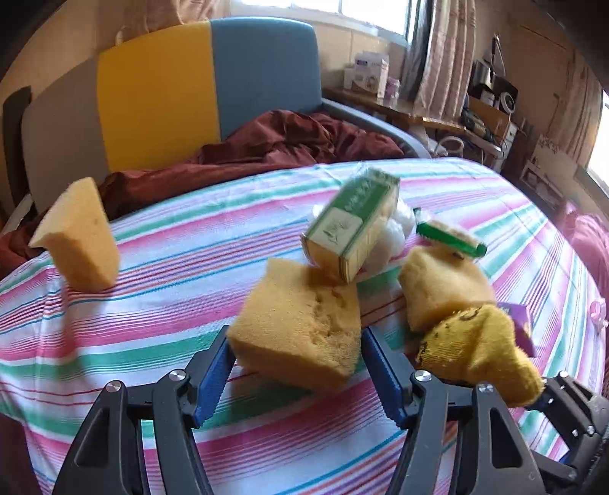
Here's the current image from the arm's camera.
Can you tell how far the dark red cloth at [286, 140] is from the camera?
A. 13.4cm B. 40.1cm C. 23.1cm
B
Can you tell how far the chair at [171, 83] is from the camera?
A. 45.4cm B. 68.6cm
A
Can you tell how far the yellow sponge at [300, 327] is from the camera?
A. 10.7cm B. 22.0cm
A
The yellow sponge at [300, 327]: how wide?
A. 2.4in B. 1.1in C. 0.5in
A
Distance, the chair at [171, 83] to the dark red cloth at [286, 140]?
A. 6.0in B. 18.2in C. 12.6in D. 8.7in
B
